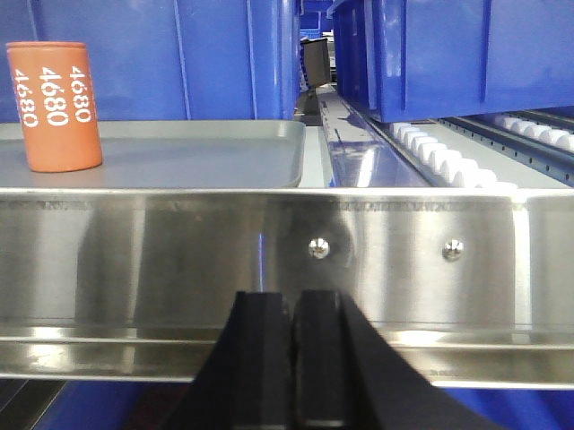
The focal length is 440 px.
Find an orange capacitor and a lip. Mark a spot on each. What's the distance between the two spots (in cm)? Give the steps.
Orange capacitor: at (53, 106), depth: about 27.8 cm
Lip: at (162, 260), depth: about 19.7 cm
Offset in the image plane: about 12.4 cm
Depth offset = 27.8 - 19.7 = 8.1 cm
Straight-line distance = sqrt(offset in the image plane^2 + depth offset^2) = sqrt(12.4^2 + 8.1^2) = 14.8 cm
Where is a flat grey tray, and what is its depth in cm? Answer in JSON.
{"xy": [224, 153], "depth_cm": 36.0}
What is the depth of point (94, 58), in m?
0.422
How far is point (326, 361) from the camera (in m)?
0.086
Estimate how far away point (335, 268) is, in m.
0.196
